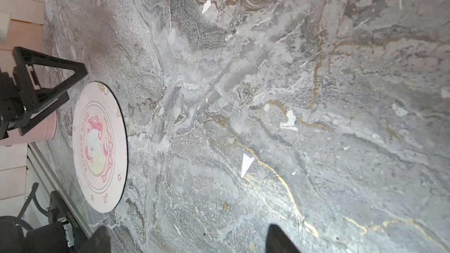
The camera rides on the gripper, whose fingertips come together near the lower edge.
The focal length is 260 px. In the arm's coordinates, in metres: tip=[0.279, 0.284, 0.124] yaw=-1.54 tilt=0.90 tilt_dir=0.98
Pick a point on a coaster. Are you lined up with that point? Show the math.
Coaster: at (100, 137)
Spot straight below the gripper: (312, 177)
Error right in the picture ~ -0.308 m
Error up in the picture ~ -0.009 m (as if seen from straight overhead; perspective puts the point's pixel above the landing spot)
Picture right, in the arm's axes = (cos(yaw), sin(yaw)) = (cos(-1.54), sin(-1.54)) = (0.031, -1.000)
Picture up, in the arm's axes = (-sin(yaw), cos(yaw)) = (1.000, 0.031)
Move = error right * picture right + error up * picture up = -0.308 * (0.031, -1.000) + (-0.009) * (1.000, 0.031) = (-0.019, 0.308) m
Goal = tip + move = (0.279, 0.284) + (-0.019, 0.308) = (0.260, 0.592) m
Distance to move = sqrt((-0.019)**2 + 0.308**2) = 0.309 m
Lined up (within 0.02 m)? 0.309 >= 0.02, so no
